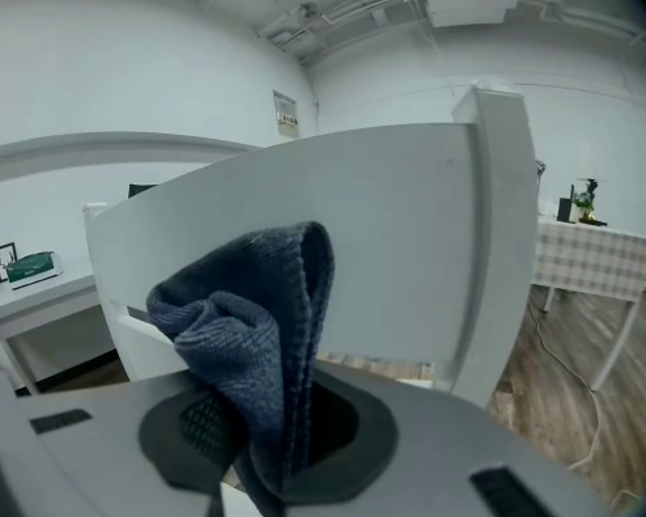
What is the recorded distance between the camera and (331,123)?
2.433 metres

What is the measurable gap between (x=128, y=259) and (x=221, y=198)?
9.5cm

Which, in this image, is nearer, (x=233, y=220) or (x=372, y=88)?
(x=233, y=220)

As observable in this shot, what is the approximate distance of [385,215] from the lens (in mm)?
77

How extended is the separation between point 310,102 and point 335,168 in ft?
10.151

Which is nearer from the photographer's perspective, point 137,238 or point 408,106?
point 137,238

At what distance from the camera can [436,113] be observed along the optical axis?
186.7cm

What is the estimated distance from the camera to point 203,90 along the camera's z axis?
1.084 m

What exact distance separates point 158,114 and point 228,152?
2.296 feet

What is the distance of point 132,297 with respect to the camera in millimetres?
109

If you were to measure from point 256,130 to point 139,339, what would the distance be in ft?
6.630

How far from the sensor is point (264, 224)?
89mm

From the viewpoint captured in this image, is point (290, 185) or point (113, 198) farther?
point (113, 198)

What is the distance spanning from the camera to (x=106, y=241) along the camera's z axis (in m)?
0.102

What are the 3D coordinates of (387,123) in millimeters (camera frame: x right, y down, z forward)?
(830, -1586, 2143)

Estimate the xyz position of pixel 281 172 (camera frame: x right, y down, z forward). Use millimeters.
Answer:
(-18, -41, 88)

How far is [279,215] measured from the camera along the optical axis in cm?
9.1

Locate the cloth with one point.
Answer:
(260, 334)
